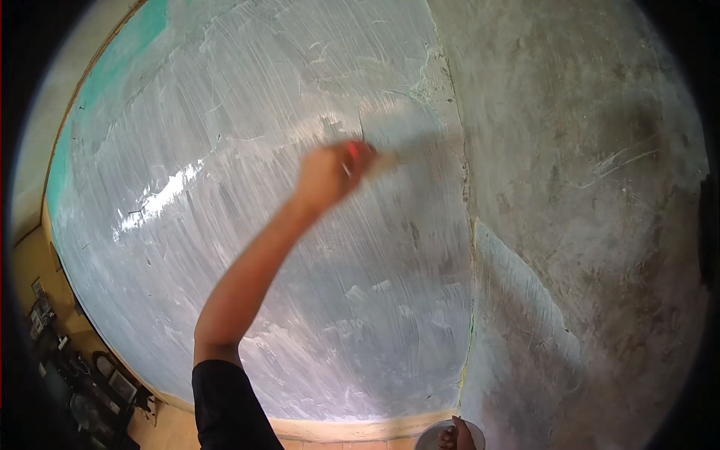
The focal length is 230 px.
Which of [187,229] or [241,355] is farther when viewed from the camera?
[241,355]

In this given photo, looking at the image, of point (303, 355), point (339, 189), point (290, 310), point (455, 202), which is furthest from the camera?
point (303, 355)

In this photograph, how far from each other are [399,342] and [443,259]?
30.1 cm

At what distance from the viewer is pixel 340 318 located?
0.59m

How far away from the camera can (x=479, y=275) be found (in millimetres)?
507

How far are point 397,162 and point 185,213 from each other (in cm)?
52.6

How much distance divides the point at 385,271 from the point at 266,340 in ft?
1.47

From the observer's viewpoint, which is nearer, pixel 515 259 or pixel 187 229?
pixel 515 259

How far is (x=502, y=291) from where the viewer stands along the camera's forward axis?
398 mm

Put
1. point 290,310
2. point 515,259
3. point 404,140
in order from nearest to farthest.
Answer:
point 515,259, point 404,140, point 290,310

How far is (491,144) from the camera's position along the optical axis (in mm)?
320

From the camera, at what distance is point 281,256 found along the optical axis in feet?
0.95

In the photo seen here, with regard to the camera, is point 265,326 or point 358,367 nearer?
point 265,326

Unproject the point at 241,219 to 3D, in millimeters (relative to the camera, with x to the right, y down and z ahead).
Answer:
(-277, -29, 471)

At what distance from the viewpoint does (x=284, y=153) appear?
41.4 cm

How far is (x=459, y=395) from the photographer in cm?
80.6

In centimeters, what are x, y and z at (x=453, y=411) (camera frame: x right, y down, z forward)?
(47.4, 94.8, 88.3)

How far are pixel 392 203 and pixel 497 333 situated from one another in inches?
15.31

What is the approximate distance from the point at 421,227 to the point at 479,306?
279mm

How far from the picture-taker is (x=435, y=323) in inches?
23.61

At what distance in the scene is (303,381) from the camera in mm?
723

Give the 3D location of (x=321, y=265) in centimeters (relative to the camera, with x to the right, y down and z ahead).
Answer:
(-9.8, 7.6, 52.0)

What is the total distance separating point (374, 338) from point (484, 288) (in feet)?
1.10
